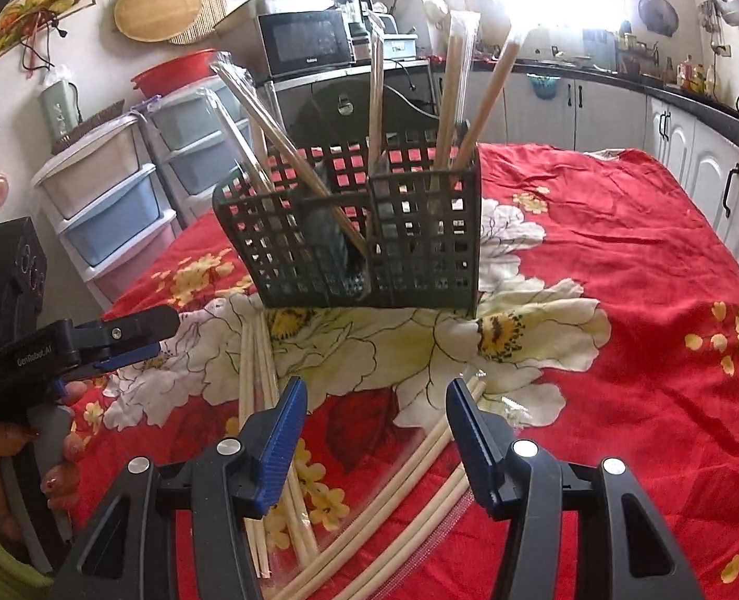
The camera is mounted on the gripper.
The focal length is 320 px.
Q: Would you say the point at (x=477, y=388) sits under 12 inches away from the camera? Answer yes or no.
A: Yes
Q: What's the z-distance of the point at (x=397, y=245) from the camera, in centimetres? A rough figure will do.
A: Approximately 20 centimetres
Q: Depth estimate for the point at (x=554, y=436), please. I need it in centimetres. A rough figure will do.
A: Approximately 14 centimetres
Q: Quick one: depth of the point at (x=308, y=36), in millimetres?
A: Approximately 856 millimetres
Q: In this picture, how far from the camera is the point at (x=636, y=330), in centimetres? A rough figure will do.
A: Approximately 16 centimetres
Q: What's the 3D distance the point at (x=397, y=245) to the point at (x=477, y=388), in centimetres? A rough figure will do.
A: Approximately 10 centimetres
